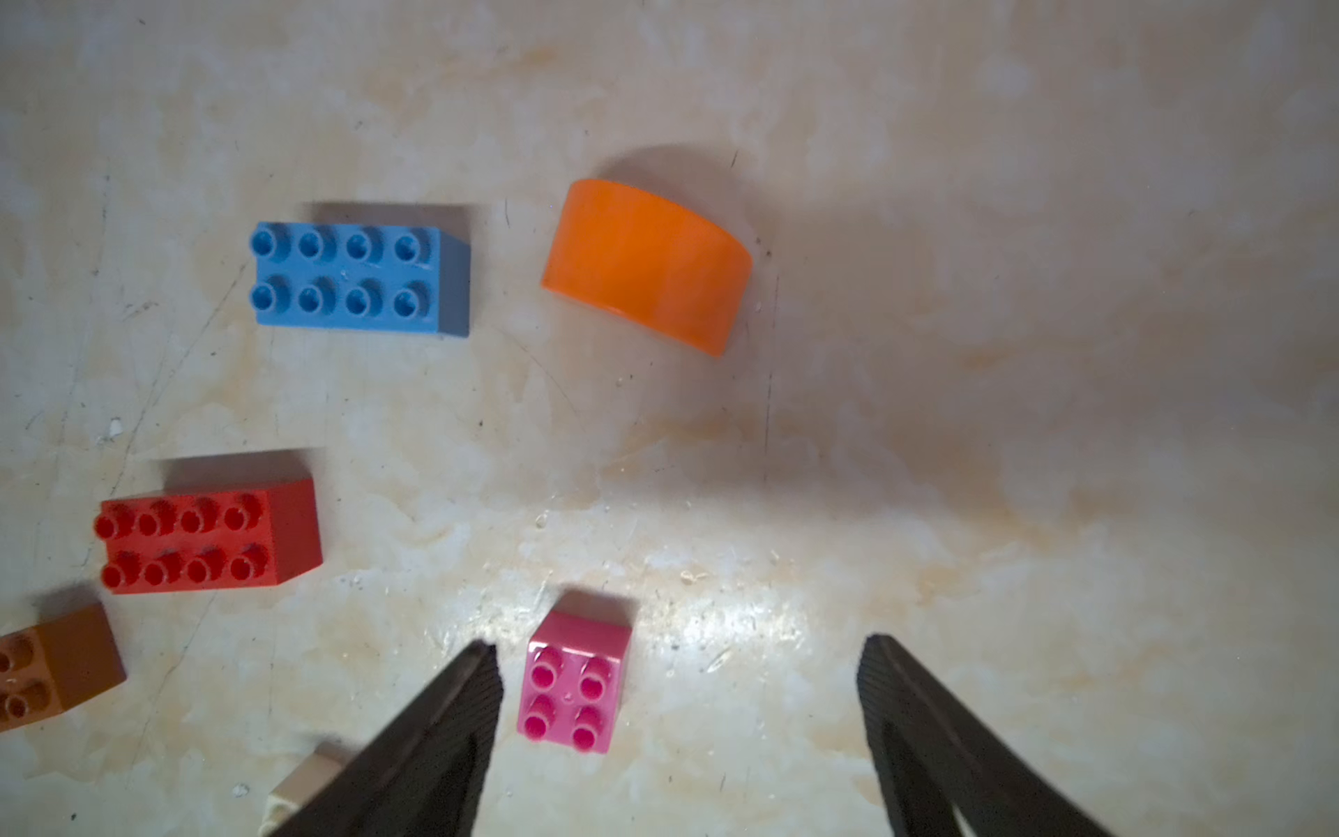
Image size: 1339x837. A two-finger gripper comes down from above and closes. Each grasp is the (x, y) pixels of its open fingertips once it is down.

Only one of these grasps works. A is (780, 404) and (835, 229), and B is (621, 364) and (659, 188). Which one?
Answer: B

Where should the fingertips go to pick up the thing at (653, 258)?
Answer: [[628, 363], [679, 195]]

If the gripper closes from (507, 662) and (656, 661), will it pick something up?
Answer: Yes

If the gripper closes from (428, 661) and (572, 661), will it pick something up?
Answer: No

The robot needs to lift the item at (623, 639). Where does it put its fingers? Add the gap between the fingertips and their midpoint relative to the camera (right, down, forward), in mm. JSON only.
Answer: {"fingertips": [[507, 652], [653, 687]], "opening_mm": 56, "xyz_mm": [-35, 89, 174]}

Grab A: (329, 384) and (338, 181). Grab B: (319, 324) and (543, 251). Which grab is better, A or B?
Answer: A

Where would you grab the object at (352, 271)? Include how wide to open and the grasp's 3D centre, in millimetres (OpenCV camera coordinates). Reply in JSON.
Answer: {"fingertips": [[372, 367], [375, 206]], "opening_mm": 55, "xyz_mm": [-111, -43, 173]}

